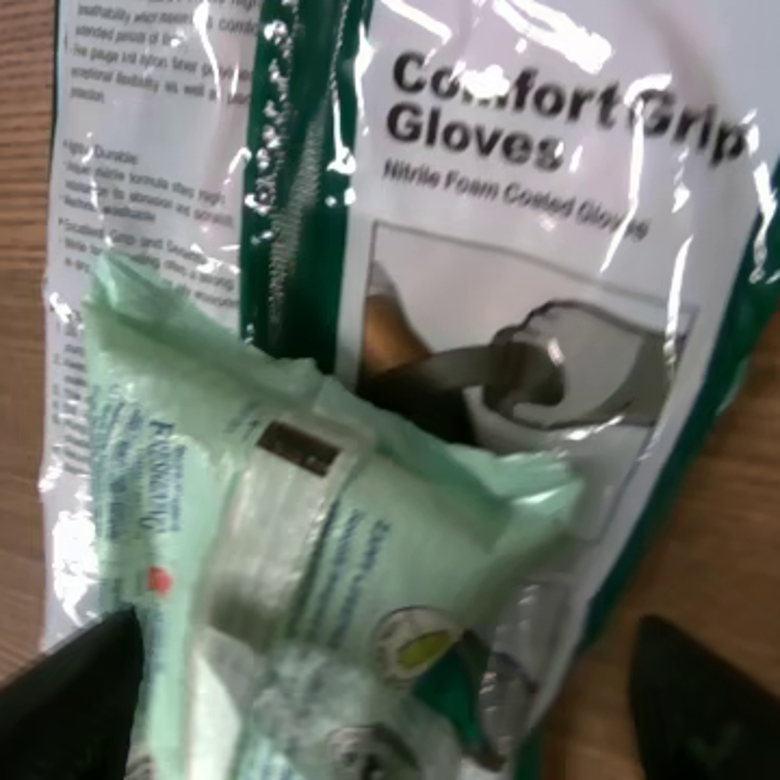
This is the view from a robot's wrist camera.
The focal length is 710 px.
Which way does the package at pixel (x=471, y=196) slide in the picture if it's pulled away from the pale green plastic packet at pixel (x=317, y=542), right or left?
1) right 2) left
1
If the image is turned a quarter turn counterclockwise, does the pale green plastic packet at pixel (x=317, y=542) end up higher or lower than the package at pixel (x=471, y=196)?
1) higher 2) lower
2
